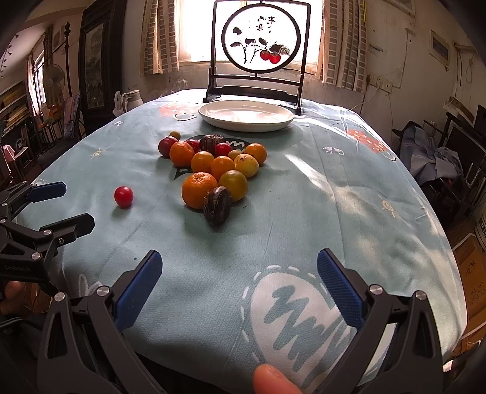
Question: how long the dark wrinkled passion fruit at pixel column 218, row 198 is? Roughly is fine.
Answer: In real life, the dark wrinkled passion fruit at pixel column 218, row 198 is about 4 centimetres long.

Question: Which one's further back, the large orange at pixel column 200, row 184 or the white plate?
Answer: Looking at the large orange at pixel column 200, row 184 and the white plate, the one further back is the white plate.

